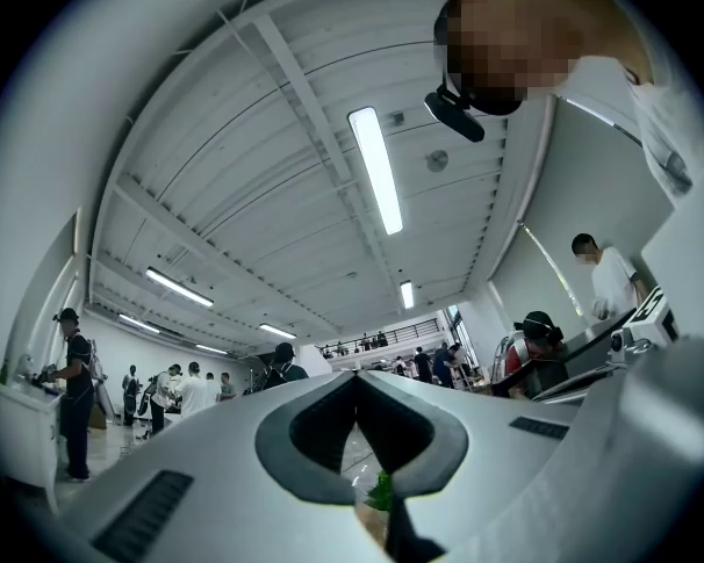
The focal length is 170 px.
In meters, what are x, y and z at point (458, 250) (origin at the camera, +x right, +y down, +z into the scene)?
(1.885, -0.568, 2.818)

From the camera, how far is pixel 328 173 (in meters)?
1.509

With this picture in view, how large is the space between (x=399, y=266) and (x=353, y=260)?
2.783 ft

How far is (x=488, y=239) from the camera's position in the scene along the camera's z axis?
2.507m

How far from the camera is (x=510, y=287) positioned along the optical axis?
2663 millimetres

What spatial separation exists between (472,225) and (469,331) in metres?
2.956

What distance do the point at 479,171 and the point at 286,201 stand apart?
2.198 meters

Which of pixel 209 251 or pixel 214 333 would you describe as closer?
pixel 209 251

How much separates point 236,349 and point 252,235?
3935 millimetres

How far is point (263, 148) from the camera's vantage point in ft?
3.962

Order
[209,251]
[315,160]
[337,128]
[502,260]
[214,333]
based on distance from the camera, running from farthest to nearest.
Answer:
[214,333] → [502,260] → [209,251] → [315,160] → [337,128]

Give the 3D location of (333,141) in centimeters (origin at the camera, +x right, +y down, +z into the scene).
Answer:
(-13.9, -107.8, 113.9)

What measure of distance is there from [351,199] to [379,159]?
51.6cm

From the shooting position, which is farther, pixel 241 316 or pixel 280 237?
pixel 241 316

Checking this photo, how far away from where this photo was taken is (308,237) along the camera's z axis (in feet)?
7.016

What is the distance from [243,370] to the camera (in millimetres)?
4581

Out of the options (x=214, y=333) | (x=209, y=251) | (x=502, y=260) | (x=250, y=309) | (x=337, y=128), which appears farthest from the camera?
(x=214, y=333)

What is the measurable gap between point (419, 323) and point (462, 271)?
6.338ft

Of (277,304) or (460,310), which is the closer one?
(277,304)

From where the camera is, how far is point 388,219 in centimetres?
163.5

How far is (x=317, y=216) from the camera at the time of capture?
1.907 metres

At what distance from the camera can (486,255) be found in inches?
108.98

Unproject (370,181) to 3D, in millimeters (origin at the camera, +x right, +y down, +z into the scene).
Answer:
(143, -807, 1304)
